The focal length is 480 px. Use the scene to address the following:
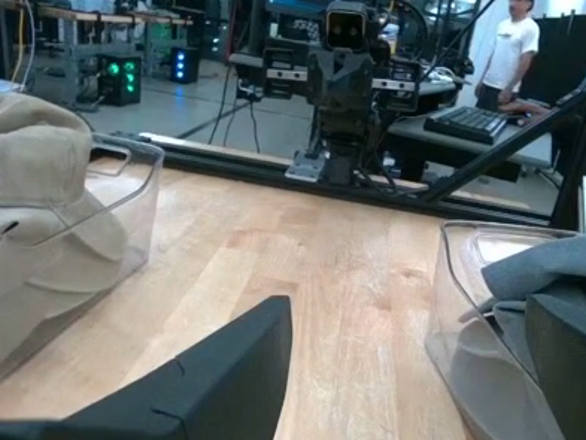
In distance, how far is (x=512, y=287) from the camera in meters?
0.27

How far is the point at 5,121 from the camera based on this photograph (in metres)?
0.37

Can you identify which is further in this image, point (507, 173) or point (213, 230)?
point (507, 173)

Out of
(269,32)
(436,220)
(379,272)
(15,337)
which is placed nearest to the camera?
(15,337)

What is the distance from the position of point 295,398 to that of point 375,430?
6.0 cm

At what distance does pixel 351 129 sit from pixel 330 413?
47.4 centimetres

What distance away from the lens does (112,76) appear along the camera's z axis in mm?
4617

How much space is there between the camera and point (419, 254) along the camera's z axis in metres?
0.60

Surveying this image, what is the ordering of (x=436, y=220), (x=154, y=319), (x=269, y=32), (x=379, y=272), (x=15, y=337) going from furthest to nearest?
(x=269, y=32) > (x=436, y=220) > (x=379, y=272) > (x=154, y=319) > (x=15, y=337)

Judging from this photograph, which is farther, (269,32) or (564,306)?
(269,32)

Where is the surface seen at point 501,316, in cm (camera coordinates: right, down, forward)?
(12.0, 5.6, 26.3)

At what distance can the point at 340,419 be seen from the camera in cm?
33.1

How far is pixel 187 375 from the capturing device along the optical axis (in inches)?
2.81

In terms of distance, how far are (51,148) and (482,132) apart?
92.5 centimetres

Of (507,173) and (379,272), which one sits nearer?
(379,272)

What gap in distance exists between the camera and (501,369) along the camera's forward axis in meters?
0.28

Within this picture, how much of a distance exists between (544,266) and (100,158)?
2.212 feet

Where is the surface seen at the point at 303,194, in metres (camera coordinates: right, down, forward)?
(0.018, -0.039, 0.752)

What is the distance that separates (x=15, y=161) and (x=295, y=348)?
237 millimetres

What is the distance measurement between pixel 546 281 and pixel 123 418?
0.27 meters

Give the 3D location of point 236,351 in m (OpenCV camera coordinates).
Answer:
(-0.009, 0.021, 0.079)

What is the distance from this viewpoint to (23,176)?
326mm

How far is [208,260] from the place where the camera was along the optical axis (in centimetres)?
52.4
